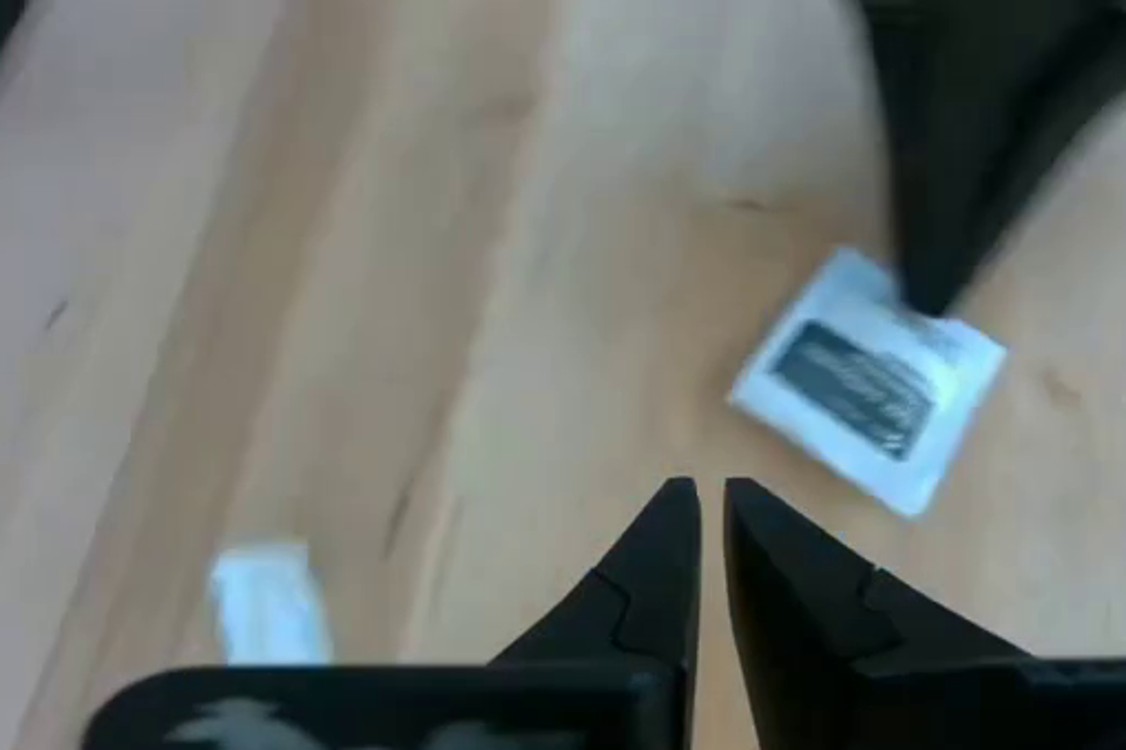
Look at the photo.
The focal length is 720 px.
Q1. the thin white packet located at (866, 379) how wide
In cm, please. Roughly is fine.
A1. 5

